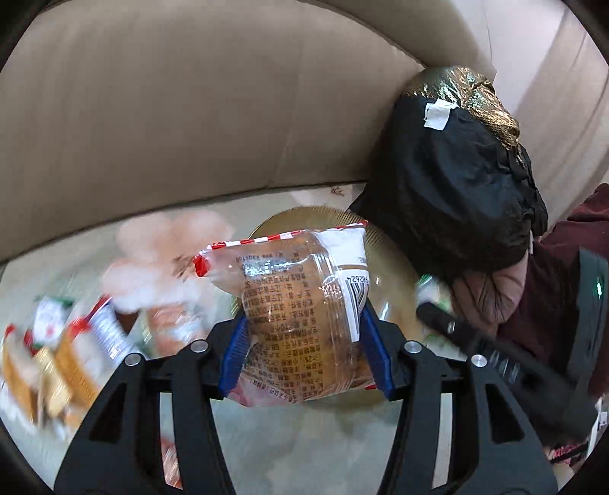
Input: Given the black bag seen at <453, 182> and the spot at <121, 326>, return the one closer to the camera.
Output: spot at <121, 326>
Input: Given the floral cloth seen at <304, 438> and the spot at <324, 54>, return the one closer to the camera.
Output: floral cloth seen at <304, 438>
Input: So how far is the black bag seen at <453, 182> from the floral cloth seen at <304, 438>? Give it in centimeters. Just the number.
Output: 39.9
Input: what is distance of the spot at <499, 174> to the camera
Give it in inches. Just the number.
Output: 10.8
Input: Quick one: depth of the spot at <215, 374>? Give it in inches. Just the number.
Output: 2.9
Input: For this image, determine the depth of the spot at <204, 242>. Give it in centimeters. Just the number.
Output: 31.4
